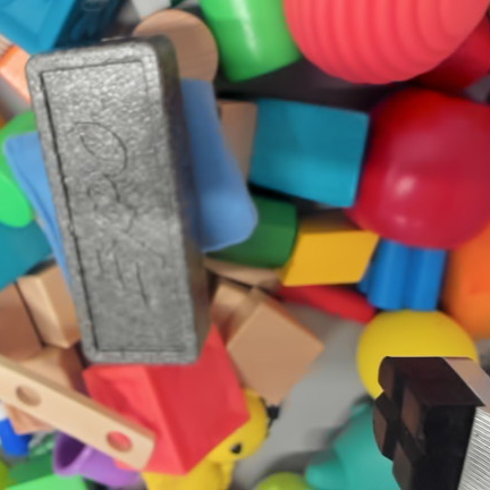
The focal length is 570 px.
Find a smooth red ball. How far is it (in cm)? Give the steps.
Pixel: (434, 183)
Edges: (416, 245), (453, 96)
Size in the image = sqrt((453 - 416)**2 + (245 - 96)**2) = 154 px
Physical size ~ 6.9 cm
Distance = focal length * physical size / size in the image = 570 * 6.9 / 154 = 25.5 cm
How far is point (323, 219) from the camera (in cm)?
30.9
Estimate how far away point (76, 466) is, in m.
0.311
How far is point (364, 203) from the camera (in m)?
0.273
